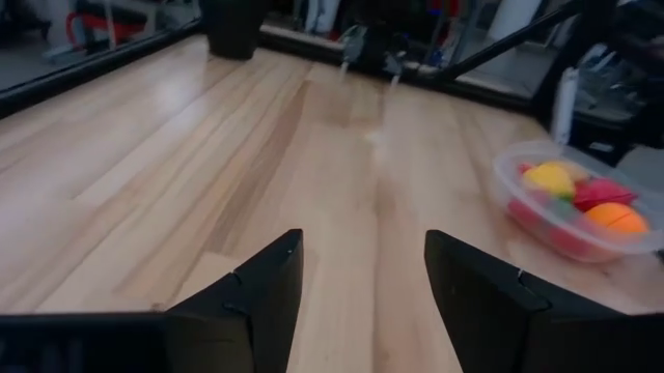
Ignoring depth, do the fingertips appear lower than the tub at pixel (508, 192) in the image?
yes
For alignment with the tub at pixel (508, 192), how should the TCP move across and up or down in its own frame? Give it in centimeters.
right by 19.4 centimeters, down by 8.2 centimeters
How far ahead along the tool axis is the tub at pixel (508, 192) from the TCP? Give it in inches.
~10.8 inches
